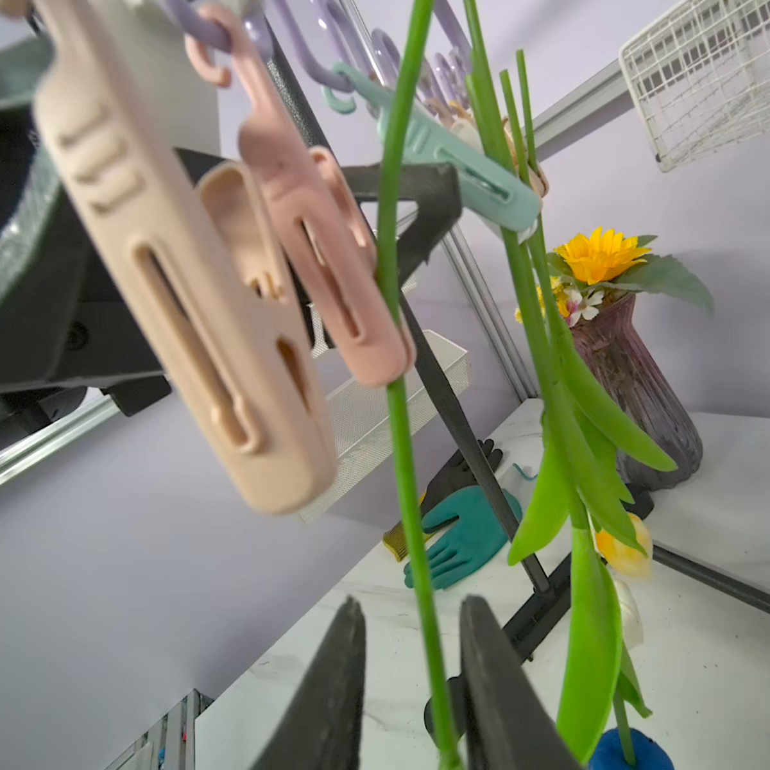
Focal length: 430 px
Question: Do you know how far the fingertips are from the flower seen at (602, 255), in millimetres?
Answer: 372

Question: With 800 millimeters more along my pointing direction, would I still be short of the purple vase? Write 1 for yes and 0 for no.
Answer: 0

Question: How far is the purple vase displaced sideways from the gripper fingers, in millimetres?
Answer: 208 right

